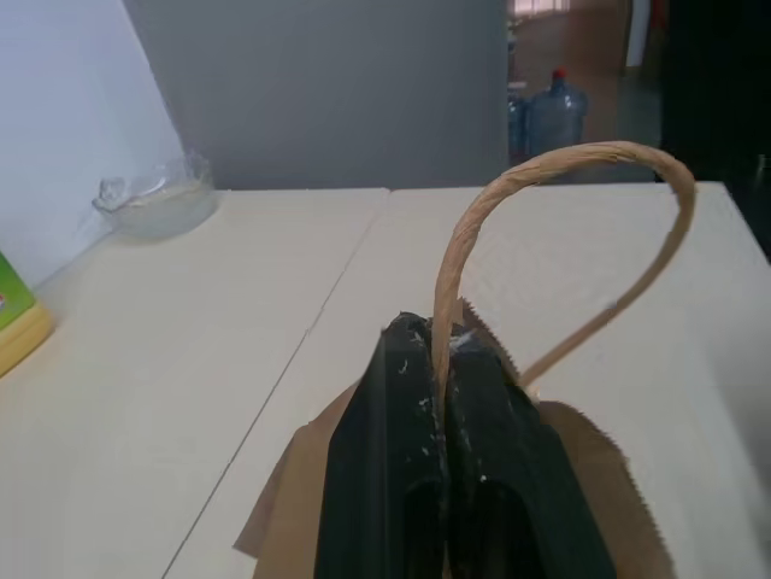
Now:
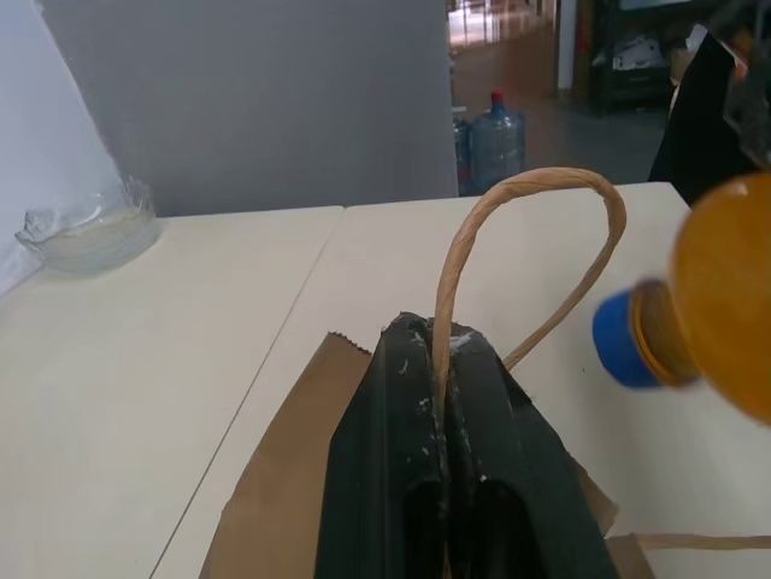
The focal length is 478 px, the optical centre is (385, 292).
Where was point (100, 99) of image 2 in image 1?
[168, 75]
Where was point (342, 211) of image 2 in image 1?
[388, 195]
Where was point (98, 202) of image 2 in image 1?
[162, 173]
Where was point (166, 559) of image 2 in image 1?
[212, 500]
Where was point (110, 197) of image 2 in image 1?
[173, 169]
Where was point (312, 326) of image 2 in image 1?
[351, 305]
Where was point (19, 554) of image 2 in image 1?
[95, 482]
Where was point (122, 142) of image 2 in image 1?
[186, 117]
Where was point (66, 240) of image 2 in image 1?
[135, 209]
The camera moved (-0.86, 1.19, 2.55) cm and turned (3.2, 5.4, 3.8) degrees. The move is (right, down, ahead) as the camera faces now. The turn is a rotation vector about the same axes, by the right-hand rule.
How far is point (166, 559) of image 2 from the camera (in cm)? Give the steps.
Same point in image 1: (212, 500)
Lens distortion: small
Corrected for the turn = (212, 500) rotated by (-3.2, -5.4, -3.8) degrees = (170, 555)
Disparity in x = 170 - 166 = 4 px, too small to triangulate
Estimated depth: about 26.5 cm
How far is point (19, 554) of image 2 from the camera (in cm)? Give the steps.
Same point in image 1: (95, 482)
Lens distortion: small
Corrected for the turn = (95, 482) rotated by (-3.2, -5.4, -3.8) degrees = (36, 550)
Disparity in x = 36 - 19 = 17 px
Pixels from centre = 36 - 385 = -349 px
Depth = (focal length * move right - pixels from centre * move ahead) / disparity = (478 * (-0.86) - (-349) * 2.55) / 17 = (-411.08 - (-889.95)) / 17 = 478.87 / 17 = 28.2 cm
